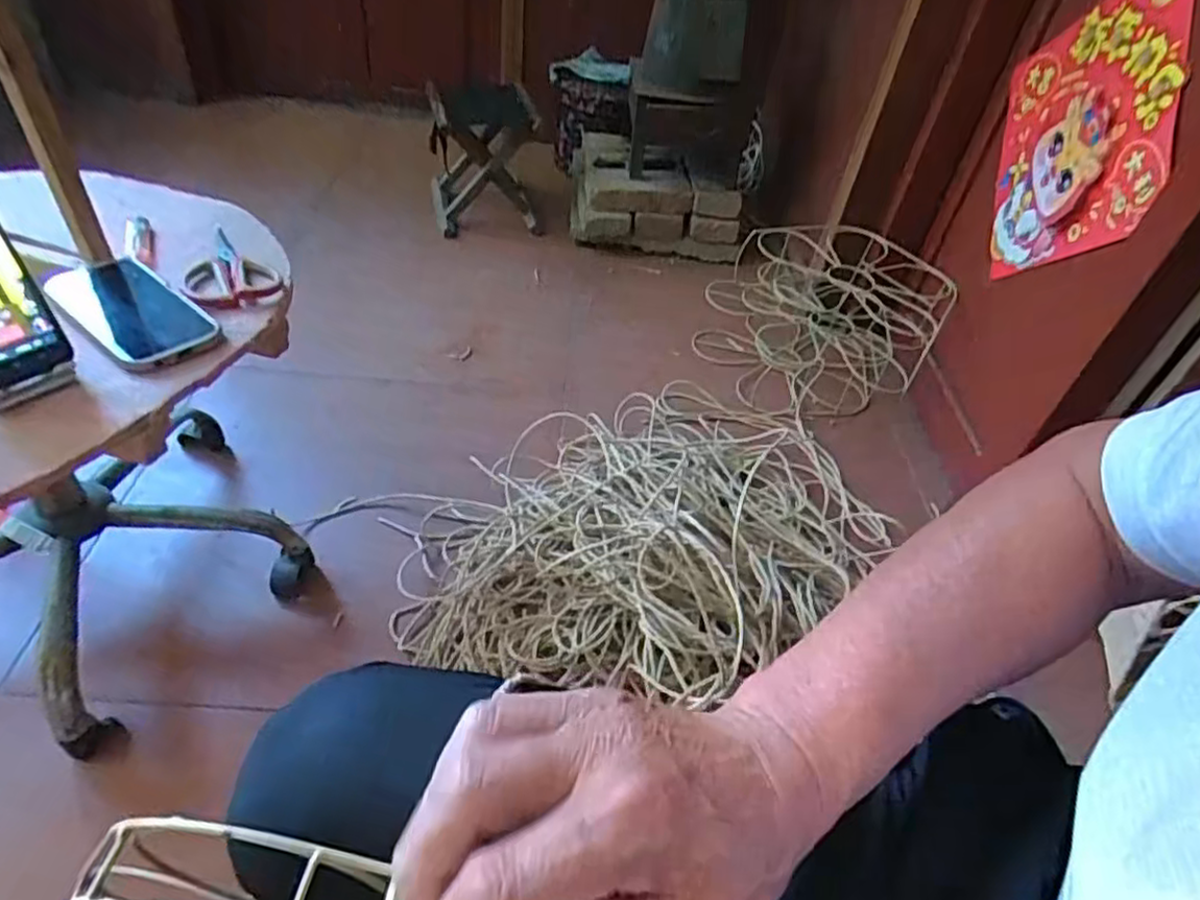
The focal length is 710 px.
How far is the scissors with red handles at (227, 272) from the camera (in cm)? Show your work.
Edge pixels: (216, 230), (285, 286)
Real size ≈ 8.7 cm
Apparent size = √((285 − 216)² + (286 − 230)²) = 89 px
Distance = focal length × real size / apparent size = 710 × 8.7 / 89 = 69.4 cm
